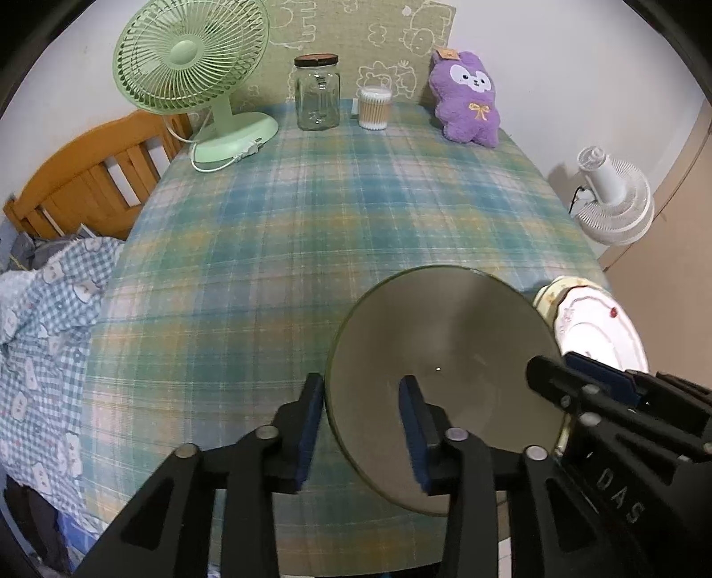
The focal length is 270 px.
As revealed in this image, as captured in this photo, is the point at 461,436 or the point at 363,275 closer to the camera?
the point at 461,436

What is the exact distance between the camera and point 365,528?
16.1 centimetres

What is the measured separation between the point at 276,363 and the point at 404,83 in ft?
1.932

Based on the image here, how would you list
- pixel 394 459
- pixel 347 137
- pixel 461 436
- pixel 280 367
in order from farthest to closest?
pixel 347 137 > pixel 280 367 > pixel 394 459 > pixel 461 436

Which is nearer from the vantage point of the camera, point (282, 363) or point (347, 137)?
point (282, 363)

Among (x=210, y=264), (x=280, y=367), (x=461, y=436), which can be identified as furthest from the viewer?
(x=210, y=264)

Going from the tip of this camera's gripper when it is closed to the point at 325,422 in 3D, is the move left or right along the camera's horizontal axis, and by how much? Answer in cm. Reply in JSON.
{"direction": "left", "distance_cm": 2.6}

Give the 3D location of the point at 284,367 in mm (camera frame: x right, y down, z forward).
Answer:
(-62, 47, 219)

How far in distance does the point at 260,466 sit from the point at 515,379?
0.139 metres

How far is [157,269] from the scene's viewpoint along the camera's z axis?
256mm

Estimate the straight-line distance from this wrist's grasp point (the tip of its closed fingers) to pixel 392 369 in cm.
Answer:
2.1

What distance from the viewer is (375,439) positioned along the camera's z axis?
0.121m

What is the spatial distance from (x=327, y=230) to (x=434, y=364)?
19.7 centimetres

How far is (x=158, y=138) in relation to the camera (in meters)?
0.412

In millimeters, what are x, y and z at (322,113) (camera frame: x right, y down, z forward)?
(-62, -332, 372)

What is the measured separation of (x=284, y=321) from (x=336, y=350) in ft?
0.420

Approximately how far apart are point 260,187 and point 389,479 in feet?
1.161

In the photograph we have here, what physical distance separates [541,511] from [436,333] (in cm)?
11.5

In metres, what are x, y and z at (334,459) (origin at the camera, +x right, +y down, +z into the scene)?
(-0.019, 0.115, 0.187)

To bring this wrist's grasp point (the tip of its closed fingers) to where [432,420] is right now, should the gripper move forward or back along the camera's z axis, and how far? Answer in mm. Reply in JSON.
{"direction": "back", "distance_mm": 48}

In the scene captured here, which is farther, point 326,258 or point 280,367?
point 326,258

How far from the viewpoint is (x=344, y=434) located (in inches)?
4.30

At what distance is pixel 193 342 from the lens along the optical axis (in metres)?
0.222

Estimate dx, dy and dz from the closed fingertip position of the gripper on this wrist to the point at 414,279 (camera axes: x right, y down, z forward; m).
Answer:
(0.030, -0.051, 0.013)

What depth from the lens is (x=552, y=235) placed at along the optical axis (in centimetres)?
31.9

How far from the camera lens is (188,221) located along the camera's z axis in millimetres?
291

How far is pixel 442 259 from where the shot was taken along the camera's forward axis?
279 millimetres
